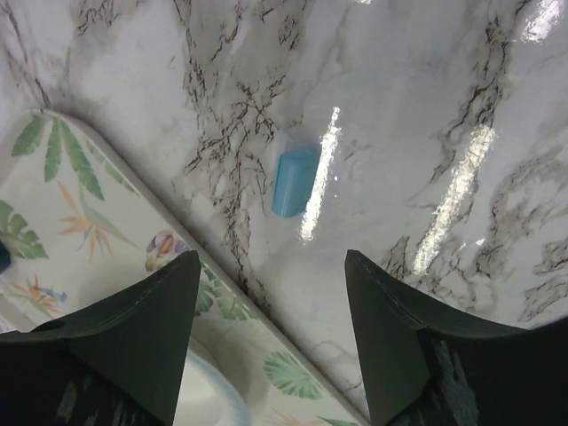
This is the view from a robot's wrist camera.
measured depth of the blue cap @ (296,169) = 19 cm
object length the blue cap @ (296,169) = 4 cm
